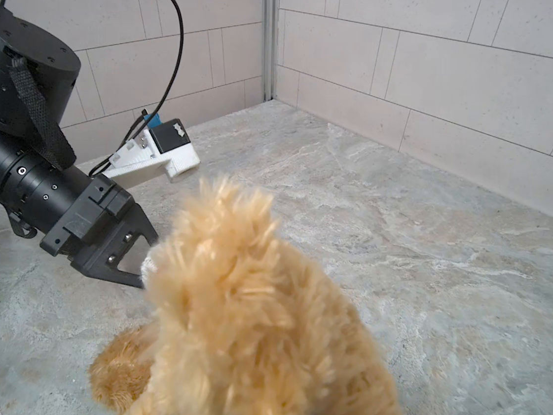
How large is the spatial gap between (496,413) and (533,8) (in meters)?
0.51

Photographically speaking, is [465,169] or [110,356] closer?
[110,356]

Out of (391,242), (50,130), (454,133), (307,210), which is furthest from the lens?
(454,133)

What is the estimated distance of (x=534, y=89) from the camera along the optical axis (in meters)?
0.53

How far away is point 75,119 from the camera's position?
25.94 inches

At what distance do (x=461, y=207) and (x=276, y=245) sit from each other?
55.6 centimetres

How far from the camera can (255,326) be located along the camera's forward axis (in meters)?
0.07

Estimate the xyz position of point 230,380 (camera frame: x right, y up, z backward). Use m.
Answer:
(-0.010, -0.034, -0.068)

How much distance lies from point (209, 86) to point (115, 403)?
701mm

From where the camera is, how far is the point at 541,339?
0.37m

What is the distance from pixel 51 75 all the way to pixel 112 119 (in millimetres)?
526

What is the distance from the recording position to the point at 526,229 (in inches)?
20.32

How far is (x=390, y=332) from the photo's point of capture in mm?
368

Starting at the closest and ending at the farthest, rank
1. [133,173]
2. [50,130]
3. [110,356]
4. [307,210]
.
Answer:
[50,130], [133,173], [110,356], [307,210]

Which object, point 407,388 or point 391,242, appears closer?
point 407,388

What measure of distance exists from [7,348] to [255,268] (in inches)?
15.84

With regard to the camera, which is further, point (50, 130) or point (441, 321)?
point (441, 321)

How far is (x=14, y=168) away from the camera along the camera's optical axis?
0.800 feet

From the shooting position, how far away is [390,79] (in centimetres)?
69.1

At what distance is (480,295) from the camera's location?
0.41m

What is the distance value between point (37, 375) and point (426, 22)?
739 millimetres

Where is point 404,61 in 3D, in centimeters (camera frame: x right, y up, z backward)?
(24.2, 25.8, -65.9)

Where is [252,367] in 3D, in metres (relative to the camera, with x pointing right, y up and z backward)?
(-0.005, -0.031, -0.068)
